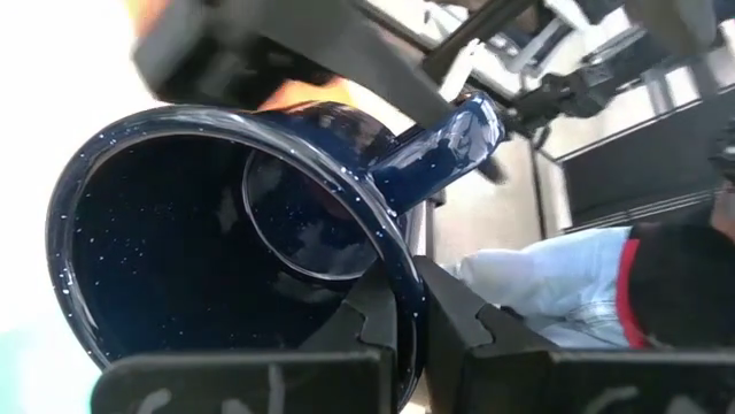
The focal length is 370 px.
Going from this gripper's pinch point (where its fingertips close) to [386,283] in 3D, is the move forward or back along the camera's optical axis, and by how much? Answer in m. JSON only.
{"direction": "back", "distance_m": 0.024}

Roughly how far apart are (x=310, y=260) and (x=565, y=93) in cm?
62.7

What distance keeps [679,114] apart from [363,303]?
2.69 m

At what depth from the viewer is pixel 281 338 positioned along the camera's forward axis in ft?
0.46

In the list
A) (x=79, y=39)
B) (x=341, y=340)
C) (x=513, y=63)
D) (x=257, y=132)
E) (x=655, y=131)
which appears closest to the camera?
(x=341, y=340)

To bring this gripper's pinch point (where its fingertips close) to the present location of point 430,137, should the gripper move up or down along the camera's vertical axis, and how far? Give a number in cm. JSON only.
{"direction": "up", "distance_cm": 3.9}

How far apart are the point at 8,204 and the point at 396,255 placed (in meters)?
0.28

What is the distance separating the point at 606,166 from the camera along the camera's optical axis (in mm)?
2267

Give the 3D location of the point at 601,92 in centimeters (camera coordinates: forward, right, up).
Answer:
(60.2, 37.7, 19.3)

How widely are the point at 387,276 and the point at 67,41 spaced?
1.290ft

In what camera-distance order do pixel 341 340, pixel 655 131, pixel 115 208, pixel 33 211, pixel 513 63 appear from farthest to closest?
pixel 655 131 → pixel 513 63 → pixel 33 211 → pixel 115 208 → pixel 341 340

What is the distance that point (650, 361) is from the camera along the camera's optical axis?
0.115 feet

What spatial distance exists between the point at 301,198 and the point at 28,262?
210 mm

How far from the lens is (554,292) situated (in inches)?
30.04

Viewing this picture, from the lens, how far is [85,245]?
10.5cm

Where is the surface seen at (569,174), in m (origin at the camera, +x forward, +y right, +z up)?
(2.465, 1.322, 0.242)

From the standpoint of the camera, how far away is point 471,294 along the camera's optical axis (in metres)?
0.08

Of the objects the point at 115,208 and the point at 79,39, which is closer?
the point at 115,208

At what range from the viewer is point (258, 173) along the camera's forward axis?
0.15 metres

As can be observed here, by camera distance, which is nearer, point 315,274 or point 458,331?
point 458,331

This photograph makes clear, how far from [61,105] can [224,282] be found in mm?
280

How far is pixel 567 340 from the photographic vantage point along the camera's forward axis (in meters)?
0.69

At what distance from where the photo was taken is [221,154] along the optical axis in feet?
0.44

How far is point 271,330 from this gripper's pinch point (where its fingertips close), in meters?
0.06

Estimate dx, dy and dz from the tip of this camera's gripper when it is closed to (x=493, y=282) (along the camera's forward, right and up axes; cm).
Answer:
(79.9, 29.0, -15.6)

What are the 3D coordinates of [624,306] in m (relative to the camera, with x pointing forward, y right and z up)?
(0.645, 0.444, -0.168)

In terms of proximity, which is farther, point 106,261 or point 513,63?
point 513,63
